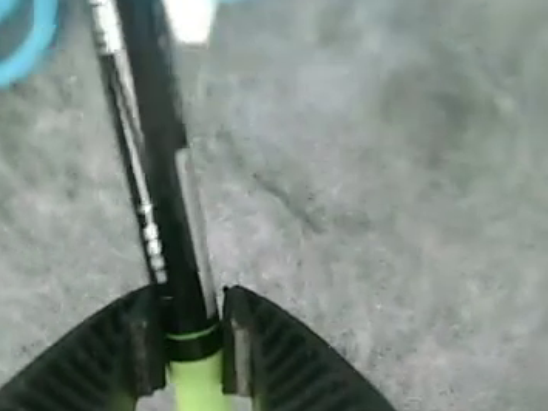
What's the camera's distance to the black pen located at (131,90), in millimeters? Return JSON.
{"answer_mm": 104}
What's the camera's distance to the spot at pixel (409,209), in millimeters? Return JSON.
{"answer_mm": 204}
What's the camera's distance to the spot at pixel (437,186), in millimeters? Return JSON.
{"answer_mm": 200}
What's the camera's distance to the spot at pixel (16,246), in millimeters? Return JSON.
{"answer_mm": 210}
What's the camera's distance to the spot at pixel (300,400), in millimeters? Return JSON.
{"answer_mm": 103}
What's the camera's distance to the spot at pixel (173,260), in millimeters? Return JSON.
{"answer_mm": 119}
